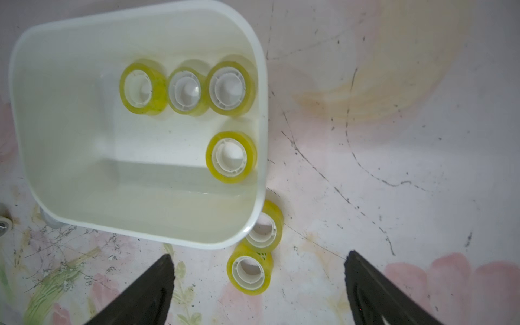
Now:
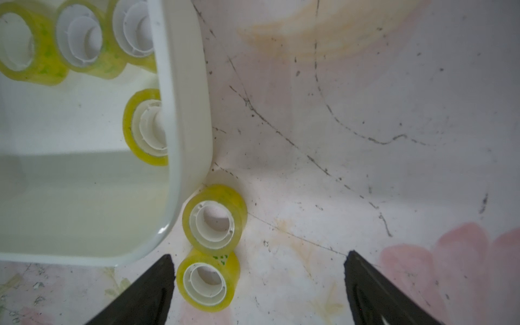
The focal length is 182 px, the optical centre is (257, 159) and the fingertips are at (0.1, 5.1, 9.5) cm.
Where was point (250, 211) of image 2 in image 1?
[286, 222]
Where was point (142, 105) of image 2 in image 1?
[221, 140]
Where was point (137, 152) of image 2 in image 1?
[213, 172]
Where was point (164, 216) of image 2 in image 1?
[248, 223]
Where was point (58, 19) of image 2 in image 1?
[172, 78]
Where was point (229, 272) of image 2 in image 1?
[268, 266]
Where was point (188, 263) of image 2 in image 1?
[237, 255]
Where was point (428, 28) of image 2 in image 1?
[432, 109]
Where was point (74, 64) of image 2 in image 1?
[177, 107]
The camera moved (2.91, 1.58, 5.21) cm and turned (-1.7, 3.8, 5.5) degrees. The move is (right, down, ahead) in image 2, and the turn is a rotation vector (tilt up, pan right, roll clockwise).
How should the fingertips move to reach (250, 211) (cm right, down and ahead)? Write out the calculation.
In image 1: (286, 222)
Lens distortion: small
Corrected for the turn = (286, 222) rotated by (1.7, -3.8, -5.5) degrees = (279, 213)
Parallax in x = 279 − 250 = 29 px
Pixels from centre = 279 − 257 = 22 px
Depth = (focal length × move right − pixels from centre × move ahead) / parallax = (182 × 2.91 − 22 × 5.21) / 29 = (529.62 − 114.62) / 29 = 415 / 29 = 14.3 cm
Right of the camera ≈ -0.6 cm
Down from the camera ≈ 3.8 cm
From the fingertips = (right, down, depth) − fingertips = (-0.6, 3.8, 14.3) − (0.1, 5.1, 9.5) = (-0.7, -1.3, 4.8) cm
Would the fingertips close on that exact spot? no
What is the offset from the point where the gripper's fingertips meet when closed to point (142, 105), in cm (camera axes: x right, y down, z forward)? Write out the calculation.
In image 1: (221, 140)
Lens distortion: small
Corrected for the turn = (221, 140) rotated by (1.7, -3.8, -5.5) degrees = (206, 138)
Parallax in x = 206 − 142 = 64 px
Pixels from centre = 206 − 257 = -51 px
Depth = (focal length × move right − pixels from centre × move ahead) / parallax = (182 × 2.91 − (-51) × 5.21) / 64 = (529.62 − (-265.71)) / 64 = 795.33 / 64 = 12.4 cm
Right of the camera ≈ -7.8 cm
Down from the camera ≈ -3.4 cm
From the fingertips = (right, down, depth) − fingertips = (-7.8, -3.4, 12.4) − (0.1, 5.1, 9.5) = (-7.9, -8.5, 2.9) cm
Would the fingertips close on that exact spot? no
